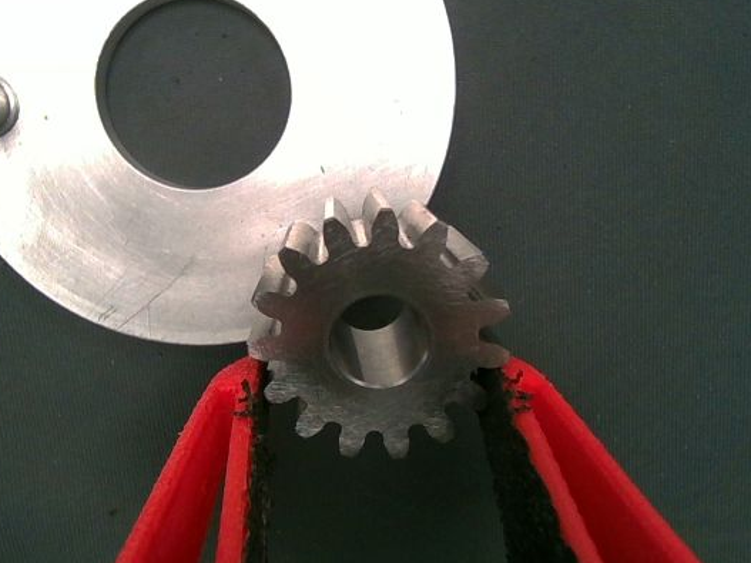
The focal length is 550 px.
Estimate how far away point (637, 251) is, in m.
0.16
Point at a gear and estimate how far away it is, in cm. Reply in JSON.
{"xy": [385, 357], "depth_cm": 9.3}
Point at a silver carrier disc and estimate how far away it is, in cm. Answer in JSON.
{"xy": [154, 260], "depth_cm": 14.9}
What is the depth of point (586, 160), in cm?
15.5
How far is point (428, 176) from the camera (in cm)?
14.8
